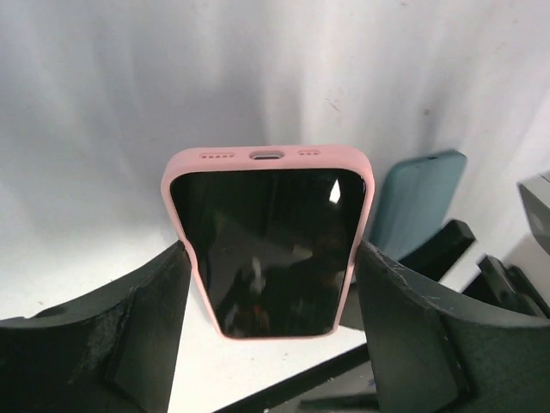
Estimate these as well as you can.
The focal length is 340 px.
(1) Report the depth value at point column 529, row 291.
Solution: 17.6 centimeters
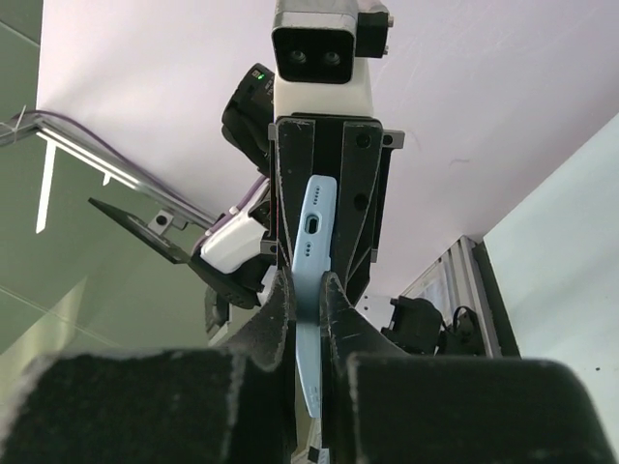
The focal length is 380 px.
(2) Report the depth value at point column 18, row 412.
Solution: 3.1 centimeters
